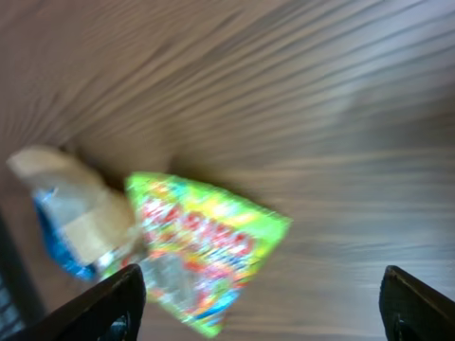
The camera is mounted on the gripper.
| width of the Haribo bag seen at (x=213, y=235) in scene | 13.1cm. |
